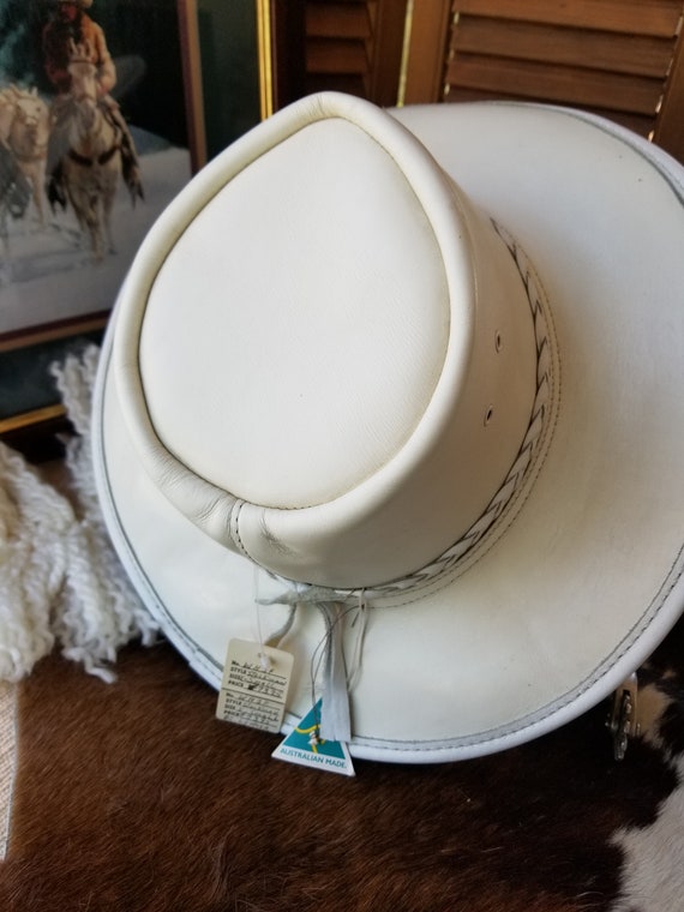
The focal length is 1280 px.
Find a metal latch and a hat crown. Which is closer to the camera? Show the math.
Metal latch: at (624, 715), depth ≈ 61.3 cm
Hat crown: at (330, 351), depth ≈ 52.2 cm
Depths: 52.2 < 61.3
Closer: hat crown
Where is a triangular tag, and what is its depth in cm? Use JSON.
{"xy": [315, 748], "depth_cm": 61.2}
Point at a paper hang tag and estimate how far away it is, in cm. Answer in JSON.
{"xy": [255, 685], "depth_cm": 62.0}
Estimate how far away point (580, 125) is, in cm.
63.5
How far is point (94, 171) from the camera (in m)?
0.701
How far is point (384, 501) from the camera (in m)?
0.503
